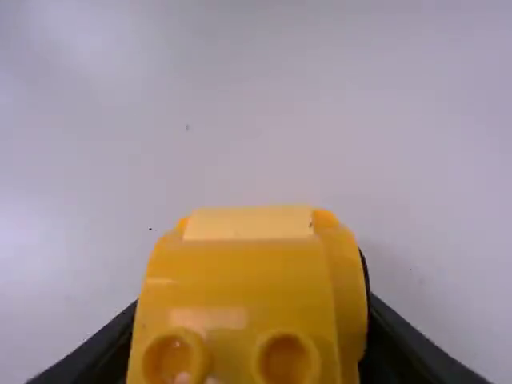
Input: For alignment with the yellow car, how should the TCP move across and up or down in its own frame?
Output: left 0.4 cm, up 2.9 cm
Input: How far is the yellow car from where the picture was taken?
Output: 6.4 cm
